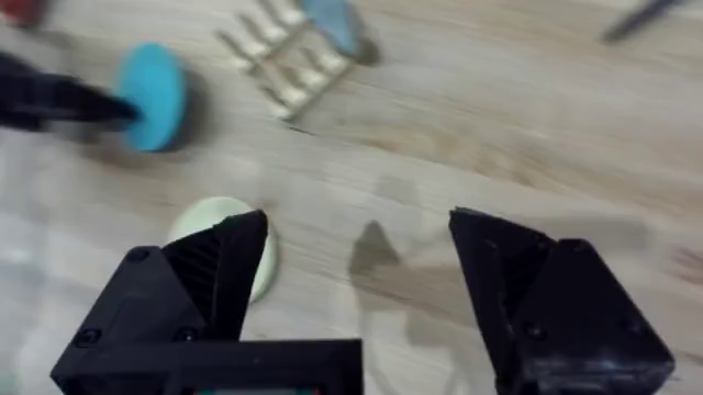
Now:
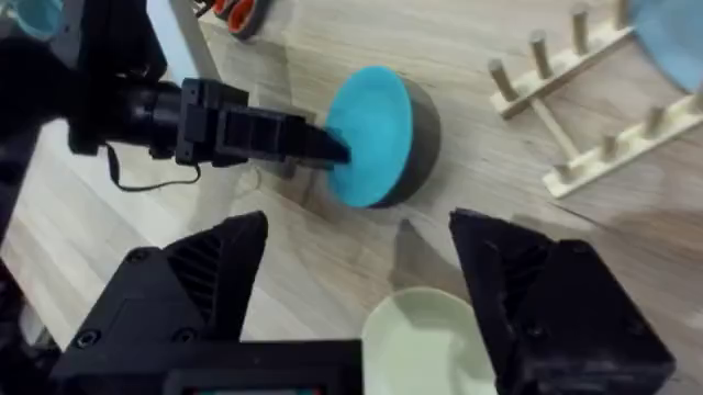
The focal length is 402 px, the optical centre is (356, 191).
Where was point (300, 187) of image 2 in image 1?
[105, 148]
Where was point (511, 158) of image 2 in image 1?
[258, 101]
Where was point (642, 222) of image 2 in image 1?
[331, 127]
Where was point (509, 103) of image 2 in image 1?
[245, 63]
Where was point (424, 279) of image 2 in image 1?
[212, 194]
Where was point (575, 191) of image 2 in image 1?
[296, 116]
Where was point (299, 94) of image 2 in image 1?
[94, 75]
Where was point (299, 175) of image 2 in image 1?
[103, 139]
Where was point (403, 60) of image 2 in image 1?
[178, 42]
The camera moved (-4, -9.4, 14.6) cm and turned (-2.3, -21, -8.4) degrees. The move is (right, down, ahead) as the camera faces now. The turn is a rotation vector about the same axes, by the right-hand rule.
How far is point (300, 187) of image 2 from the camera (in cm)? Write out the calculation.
Same point in image 1: (105, 148)
Lens distortion: small
Without the rotation = (105, 148) rotated by (2.3, 21, 8.4) degrees = (285, 117)
Parallax in y = 117 - 187 = -70 px
Pixels from centre = 117 - 191 = -74 px
Depth = (focal length * move down - pixels from centre * move ahead) / parallax = (402 * (-9.4) - (-74) * 14.6) / (-70) = (-3778.8 - (-1080.4)) / (-70) = -2698.4 / (-70) = 38.5 cm
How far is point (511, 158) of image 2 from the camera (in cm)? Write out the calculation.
Same point in image 1: (258, 101)
Lens distortion: small
Without the rotation = (258, 101) rotated by (2.3, 21, 8.4) degrees = (422, 83)
Parallax in x = 422 - 511 = -89 px
Pixels from centre = 422 - 356 = 66 px
Depth = (focal length * move right - pixels from centre * move ahead) / parallax = (402 * (-4) - 66 * 14.6) / (-89) = (-1608 - 963.6) / (-89) = -2571.6 / (-89) = 28.9 cm
